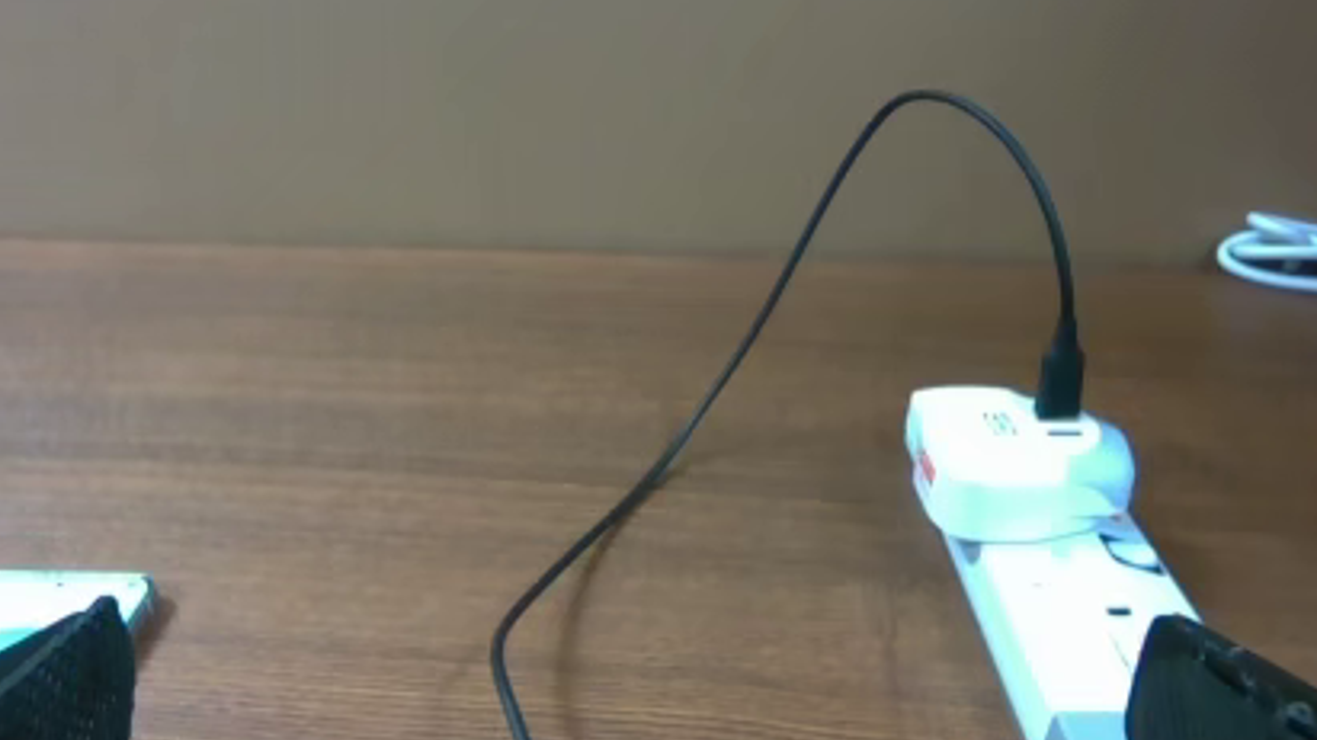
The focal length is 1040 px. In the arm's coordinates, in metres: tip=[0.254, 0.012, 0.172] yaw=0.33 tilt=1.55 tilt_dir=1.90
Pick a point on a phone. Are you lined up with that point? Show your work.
Phone: at (11, 603)
Spot straight below the gripper: below the image
Gap right in the image: about -0.211 m
Gap up in the image: about 0.199 m
Image right, in the arm's axes = (cos(yaw), sin(yaw)) = (cos(0.33), sin(0.33)) = (0.946, 0.324)
Image up, in the arm's axes = (-sin(yaw), cos(yaw)) = (-0.324, 0.946)
Move = gap right * image right + gap up * image up = -0.211 * (0.946, 0.324) + 0.199 * (-0.324, 0.946) = (-0.264, 0.120) m
New position = tip + move = (0.254, 0.012) + (-0.264, 0.120) = (-0.010, 0.132) m
Distance to move = sqrt((-0.264)^2 + 0.120^2) = 0.290 m
Lined up (within 0.02 m)? 0.290 >= 0.02, so no
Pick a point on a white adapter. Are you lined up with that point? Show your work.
White adapter: at (1020, 478)
Spot straight below the gripper: below the image
Gap right in the image: about 0.128 m
Gap up in the image: about 0.209 m
Image right, in the arm's axes = (cos(yaw), sin(yaw)) = (cos(0.33), sin(0.33)) = (0.946, 0.324)
Image up, in the arm's axes = (-sin(yaw), cos(yaw)) = (-0.324, 0.946)
Move = gap right * image right + gap up * image up = 0.128 * (0.946, 0.324) + 0.209 * (-0.324, 0.946) = (0.053, 0.239) m
New position = tip + move = (0.254, 0.012) + (0.053, 0.239) = (0.307, 0.251) m
Distance to move = sqrt(0.053^2 + 0.239^2) = 0.245 m
Lined up (within 0.02 m)? 0.245 >= 0.02, so no
